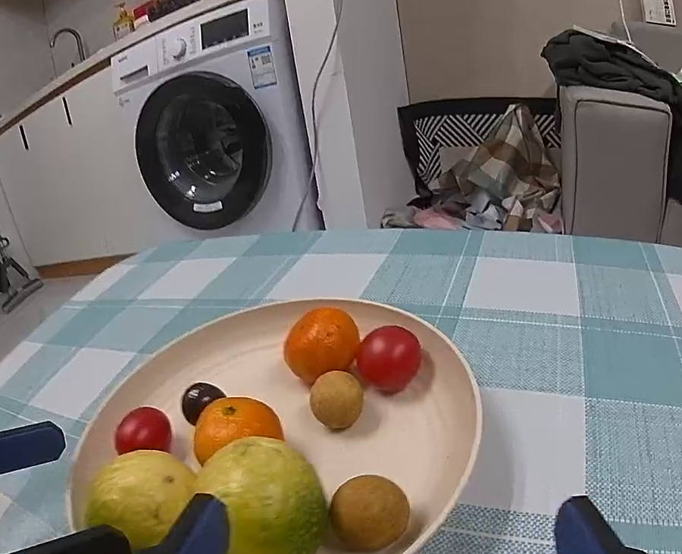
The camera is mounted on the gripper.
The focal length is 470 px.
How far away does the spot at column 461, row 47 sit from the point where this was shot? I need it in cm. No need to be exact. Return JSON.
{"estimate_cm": 141}

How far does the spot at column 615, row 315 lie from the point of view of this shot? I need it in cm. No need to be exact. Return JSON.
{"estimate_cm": 26}

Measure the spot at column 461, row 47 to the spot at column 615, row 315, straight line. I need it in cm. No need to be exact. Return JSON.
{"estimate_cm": 142}

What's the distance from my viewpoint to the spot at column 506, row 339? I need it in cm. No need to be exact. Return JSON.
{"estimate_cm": 26}

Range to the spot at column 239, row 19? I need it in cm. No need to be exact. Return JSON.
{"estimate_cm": 106}

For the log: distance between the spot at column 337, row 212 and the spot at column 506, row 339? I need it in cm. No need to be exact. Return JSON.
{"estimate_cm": 106}

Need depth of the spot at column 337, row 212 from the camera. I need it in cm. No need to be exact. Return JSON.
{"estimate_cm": 128}

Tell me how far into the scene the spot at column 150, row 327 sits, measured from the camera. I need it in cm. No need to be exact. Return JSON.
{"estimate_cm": 36}

